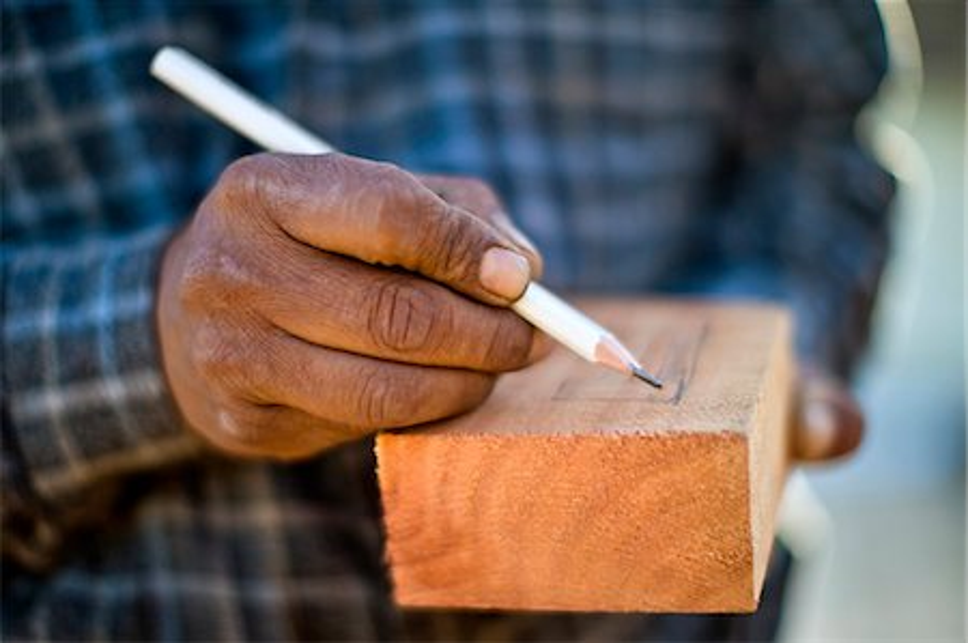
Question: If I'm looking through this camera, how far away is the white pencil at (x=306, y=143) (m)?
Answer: 0.532

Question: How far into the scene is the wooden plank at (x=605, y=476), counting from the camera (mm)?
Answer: 487

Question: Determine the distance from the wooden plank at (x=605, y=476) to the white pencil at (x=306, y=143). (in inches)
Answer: 4.9

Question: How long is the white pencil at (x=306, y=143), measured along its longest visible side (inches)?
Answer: 6.4

